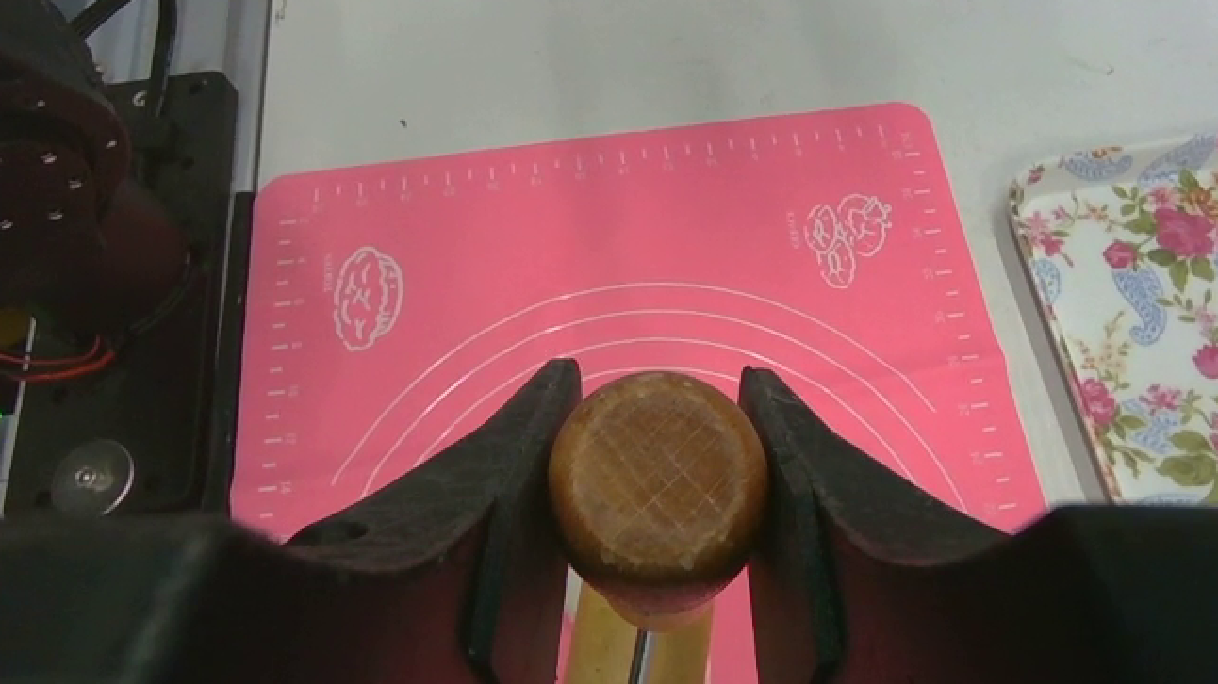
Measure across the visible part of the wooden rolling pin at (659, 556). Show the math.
True span: about 2.1 cm
Edge pixels: (568, 556), (747, 556)
Span in pixels = 747 - 568 = 179 px
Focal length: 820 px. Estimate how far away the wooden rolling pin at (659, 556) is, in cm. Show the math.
Depth = focal length * true span / span in pixels = 820 * 2.1 / 179 = 9.6 cm
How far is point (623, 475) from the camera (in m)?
0.10
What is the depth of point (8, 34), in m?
0.22
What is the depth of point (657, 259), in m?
0.35
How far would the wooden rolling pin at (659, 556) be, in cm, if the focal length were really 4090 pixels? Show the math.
Depth = focal length * true span / span in pixels = 4090 * 2.1 / 179 = 48.0 cm
